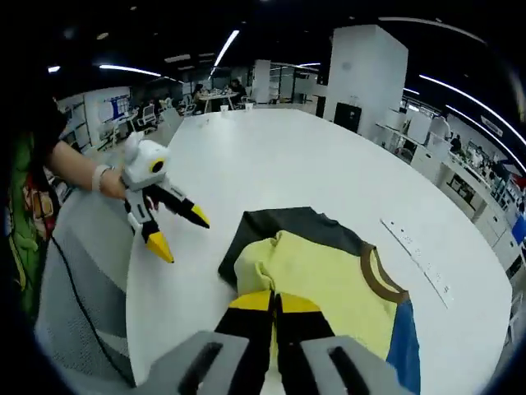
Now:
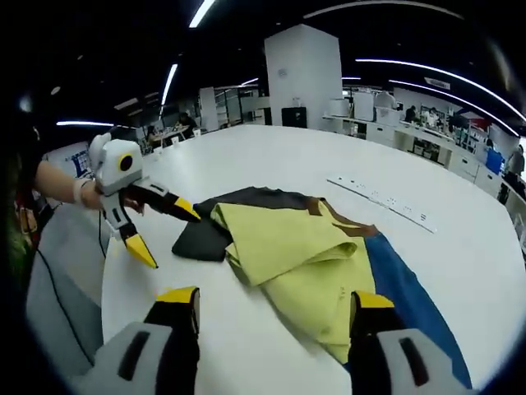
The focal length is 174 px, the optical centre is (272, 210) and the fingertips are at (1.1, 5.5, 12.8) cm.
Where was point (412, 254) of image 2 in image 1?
[424, 327]
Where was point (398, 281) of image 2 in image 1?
[405, 353]
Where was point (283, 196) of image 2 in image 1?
[341, 233]
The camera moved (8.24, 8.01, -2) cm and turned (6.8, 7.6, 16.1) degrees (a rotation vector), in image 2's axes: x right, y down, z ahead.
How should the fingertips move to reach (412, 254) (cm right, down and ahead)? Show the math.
Same point in image 1: (424, 327)
Lens distortion: too large to triangulate
Estimated depth ≈ 20.1 cm
Right of the camera ≈ 22.2 cm
Down from the camera ≈ 6.9 cm
From the fingertips = (right, down, depth) - fingertips = (22.2, 6.9, 20.1) - (1.1, 5.5, 12.8) = (21.1, 1.4, 7.3) cm
Between the fingers? no
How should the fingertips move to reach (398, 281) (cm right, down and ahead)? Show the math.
Same point in image 1: (405, 353)
Lens distortion: too large to triangulate
Estimated depth ≈ 16.8 cm
Right of the camera ≈ 16.4 cm
Down from the camera ≈ 9.2 cm
From the fingertips = (right, down, depth) - fingertips = (16.4, 9.2, 16.8) - (1.1, 5.5, 12.8) = (15.3, 3.7, 4.0) cm
Between the fingers? no
